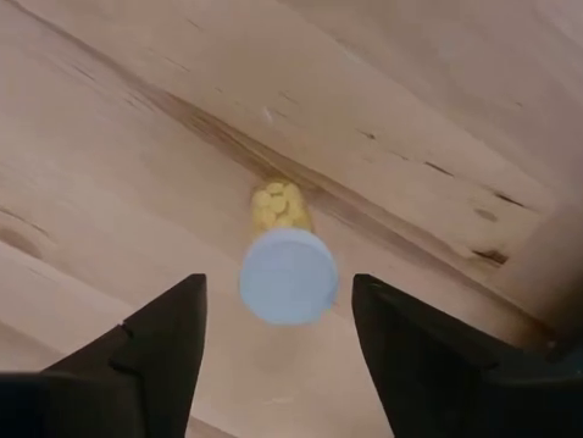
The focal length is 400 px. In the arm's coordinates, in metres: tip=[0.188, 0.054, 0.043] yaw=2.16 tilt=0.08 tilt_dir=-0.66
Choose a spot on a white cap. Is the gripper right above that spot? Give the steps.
White cap: pixel (289, 267)
Where the gripper would land: (283, 289)
Offset right in the image ≈ 0.001 m
Offset up in the image ≈ 0.010 m
Image right, in the arm's axes = (cos(yaw), sin(yaw)) = (cos(2.16), sin(2.16)) = (-0.556, 0.831)
Image up, in the arm's axes = (-sin(yaw), cos(yaw)) = (-0.831, -0.556)
Move = offset right × image right + offset up × image up = 0.001 × (-0.556, 0.831) + 0.010 × (-0.831, -0.556) = (-0.009, -0.005) m
Target = tip + move = (0.188, 0.054) + (-0.009, -0.005) = (0.179, 0.049) m
Length of the move = √((-0.009)² + (-0.005)²) = 0.010 m
Lined up (within 0.02 m)? 0.010 < 0.02, so yes
